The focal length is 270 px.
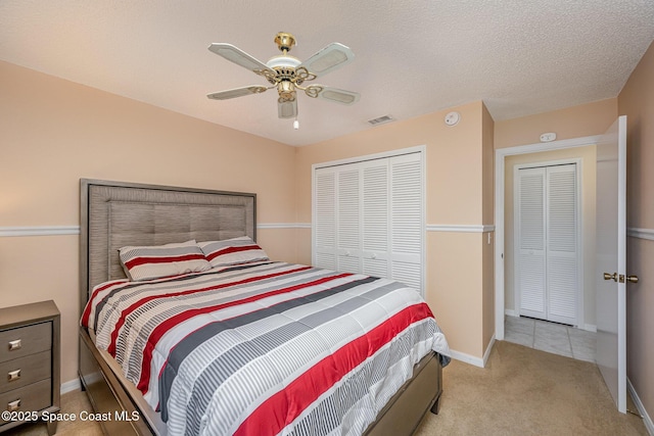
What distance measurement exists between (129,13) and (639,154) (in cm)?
351

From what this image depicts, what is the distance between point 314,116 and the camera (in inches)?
121

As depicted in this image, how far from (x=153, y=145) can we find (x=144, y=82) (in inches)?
25.9

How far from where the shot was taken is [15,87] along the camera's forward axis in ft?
6.72

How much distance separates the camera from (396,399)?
4.88 ft

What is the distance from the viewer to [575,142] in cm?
270

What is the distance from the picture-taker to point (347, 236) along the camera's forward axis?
12.2 feet

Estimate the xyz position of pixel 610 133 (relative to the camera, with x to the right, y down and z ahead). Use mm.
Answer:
(2203, -659, 2123)

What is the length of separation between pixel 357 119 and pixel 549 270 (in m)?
3.23

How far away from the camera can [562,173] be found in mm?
3529

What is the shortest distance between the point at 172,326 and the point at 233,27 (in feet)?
5.61

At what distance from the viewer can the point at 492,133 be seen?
3043mm

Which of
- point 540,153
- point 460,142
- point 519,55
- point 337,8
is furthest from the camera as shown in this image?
point 540,153

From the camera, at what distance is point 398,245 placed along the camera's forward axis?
323 centimetres

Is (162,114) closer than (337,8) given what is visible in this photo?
No

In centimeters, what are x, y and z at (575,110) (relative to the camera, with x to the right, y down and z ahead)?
(246, -106, 270)

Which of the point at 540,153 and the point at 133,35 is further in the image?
the point at 540,153

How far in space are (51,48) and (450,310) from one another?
3.90 metres

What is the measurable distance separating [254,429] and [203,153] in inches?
116

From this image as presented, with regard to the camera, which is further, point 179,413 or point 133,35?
point 133,35

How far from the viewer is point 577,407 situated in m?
2.01

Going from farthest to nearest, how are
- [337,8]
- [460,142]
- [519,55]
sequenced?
[460,142] → [519,55] → [337,8]

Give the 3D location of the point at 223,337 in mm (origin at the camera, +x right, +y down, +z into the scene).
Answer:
(-441, 509, 1163)
